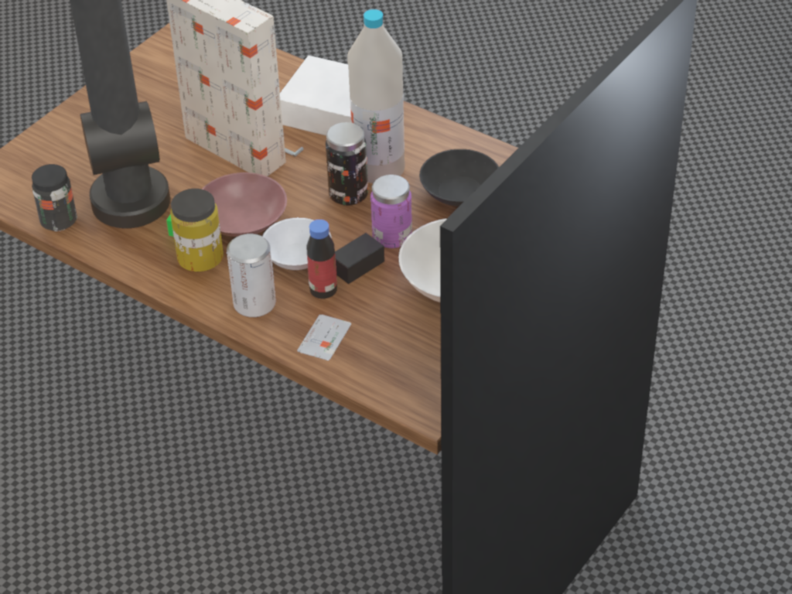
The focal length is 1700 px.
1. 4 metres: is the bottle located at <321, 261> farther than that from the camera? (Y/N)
N.
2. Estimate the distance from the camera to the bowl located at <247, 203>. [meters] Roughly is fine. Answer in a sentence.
The depth of the bowl located at <247, 203> is 2.8 metres.
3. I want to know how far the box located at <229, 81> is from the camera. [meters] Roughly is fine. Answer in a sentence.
The range from the camera to the box located at <229, 81> is 2.8 metres.
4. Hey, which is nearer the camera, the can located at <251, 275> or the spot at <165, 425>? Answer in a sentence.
Comparing how far the can located at <251, 275> and the spot at <165, 425> are from the camera, the nearer is the can located at <251, 275>.
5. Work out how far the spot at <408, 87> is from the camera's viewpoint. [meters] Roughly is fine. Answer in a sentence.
Seen from the camera, the spot at <408, 87> lies at a depth of 4.3 metres.
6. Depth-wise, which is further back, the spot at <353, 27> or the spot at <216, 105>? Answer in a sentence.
Comparing how far the spot at <353, 27> and the spot at <216, 105> are from the camera, the farther is the spot at <353, 27>.
